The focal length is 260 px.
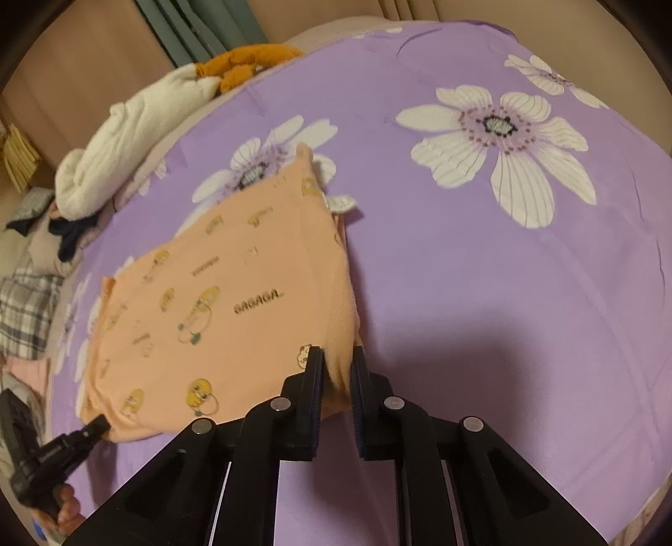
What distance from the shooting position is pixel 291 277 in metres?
0.164

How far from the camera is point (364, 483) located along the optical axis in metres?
0.103

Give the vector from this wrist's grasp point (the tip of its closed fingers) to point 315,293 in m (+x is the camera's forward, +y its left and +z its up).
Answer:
(0.021, 0.013, 0.034)

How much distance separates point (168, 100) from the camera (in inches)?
16.01

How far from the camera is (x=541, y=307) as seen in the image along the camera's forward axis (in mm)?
114

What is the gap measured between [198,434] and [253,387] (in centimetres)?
7.3

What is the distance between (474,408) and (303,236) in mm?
149

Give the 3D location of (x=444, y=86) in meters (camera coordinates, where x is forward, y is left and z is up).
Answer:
(0.264, -0.158, 0.292)

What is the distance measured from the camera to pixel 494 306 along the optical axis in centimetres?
12.6

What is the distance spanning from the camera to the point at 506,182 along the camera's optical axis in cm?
16.0

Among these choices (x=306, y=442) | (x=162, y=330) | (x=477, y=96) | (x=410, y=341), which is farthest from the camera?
(x=477, y=96)

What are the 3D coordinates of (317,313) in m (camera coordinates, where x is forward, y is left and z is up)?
(0.143, 0.010, -0.013)

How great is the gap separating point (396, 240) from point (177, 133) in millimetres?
570

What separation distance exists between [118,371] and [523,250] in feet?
1.170

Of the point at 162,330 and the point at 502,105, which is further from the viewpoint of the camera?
the point at 502,105

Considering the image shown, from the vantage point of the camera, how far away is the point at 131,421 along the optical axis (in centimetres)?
14.9

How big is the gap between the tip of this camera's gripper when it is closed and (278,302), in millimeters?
54

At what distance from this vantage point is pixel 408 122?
0.240m

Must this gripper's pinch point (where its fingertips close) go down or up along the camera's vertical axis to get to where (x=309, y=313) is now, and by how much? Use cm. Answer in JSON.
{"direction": "up", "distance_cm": 2.3}

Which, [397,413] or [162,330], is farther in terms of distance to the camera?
[162,330]

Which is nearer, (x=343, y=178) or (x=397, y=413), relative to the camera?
(x=397, y=413)

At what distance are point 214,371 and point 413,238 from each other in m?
0.156

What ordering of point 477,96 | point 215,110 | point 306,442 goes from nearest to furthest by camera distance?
point 306,442, point 477,96, point 215,110

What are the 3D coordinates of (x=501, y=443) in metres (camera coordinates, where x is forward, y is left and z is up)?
(0.055, -0.049, -0.046)

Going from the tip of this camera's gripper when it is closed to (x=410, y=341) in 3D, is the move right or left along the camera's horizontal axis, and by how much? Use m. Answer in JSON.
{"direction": "right", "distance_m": 0.040}

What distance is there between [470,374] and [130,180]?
0.747m

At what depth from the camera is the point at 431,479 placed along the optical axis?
47 millimetres
